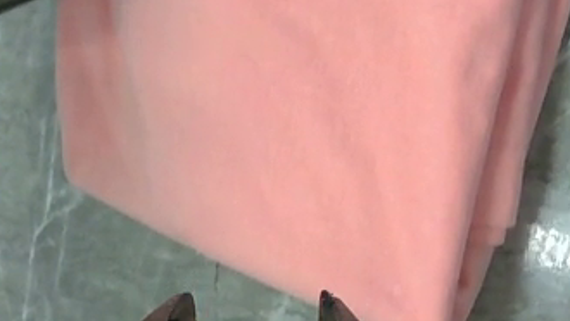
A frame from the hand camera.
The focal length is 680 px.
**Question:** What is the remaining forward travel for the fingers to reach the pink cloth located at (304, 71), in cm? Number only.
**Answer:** 11.3

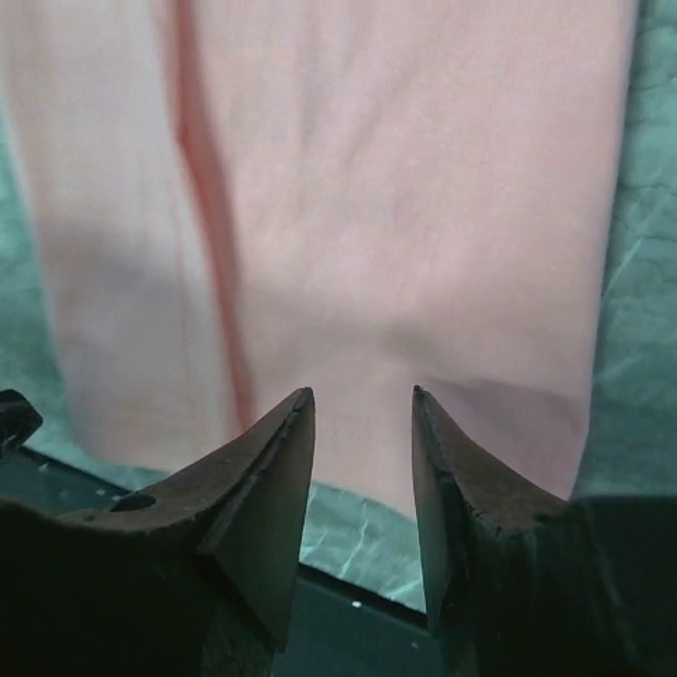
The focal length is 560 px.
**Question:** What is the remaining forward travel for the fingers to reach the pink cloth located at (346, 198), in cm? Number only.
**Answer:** 5.9

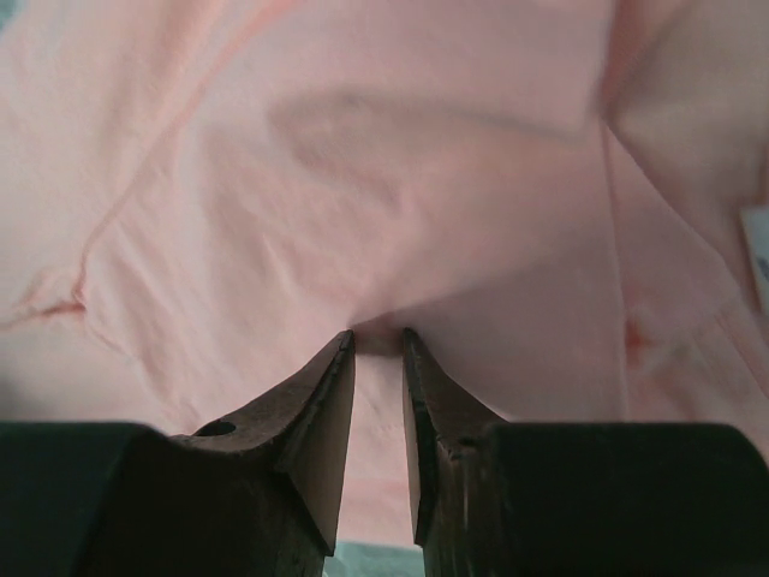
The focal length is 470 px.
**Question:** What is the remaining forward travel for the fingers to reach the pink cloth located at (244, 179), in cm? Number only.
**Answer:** 3.1

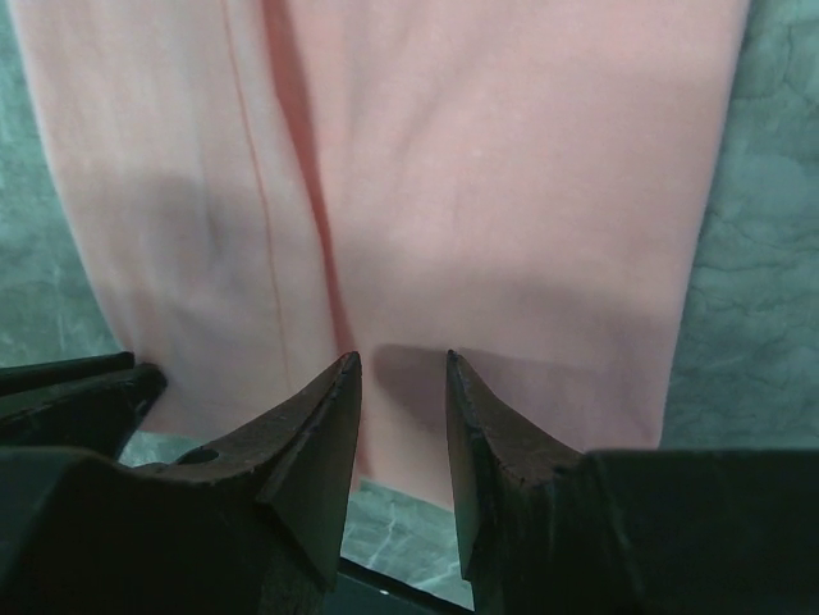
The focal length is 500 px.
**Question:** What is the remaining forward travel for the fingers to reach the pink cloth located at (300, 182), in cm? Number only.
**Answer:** 3.9

